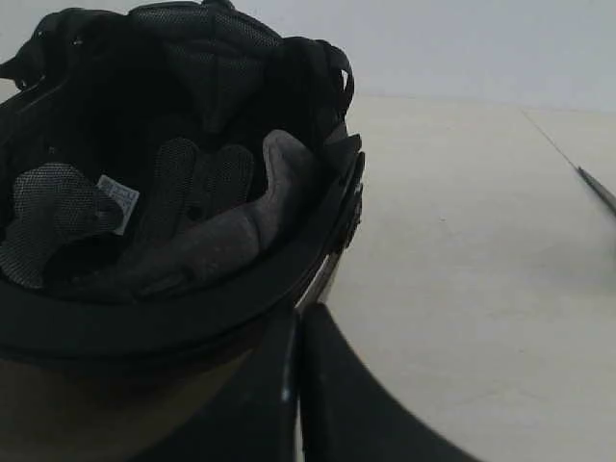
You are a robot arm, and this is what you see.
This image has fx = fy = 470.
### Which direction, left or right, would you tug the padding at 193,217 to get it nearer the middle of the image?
Right.

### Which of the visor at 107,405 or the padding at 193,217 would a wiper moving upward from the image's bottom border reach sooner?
The visor.

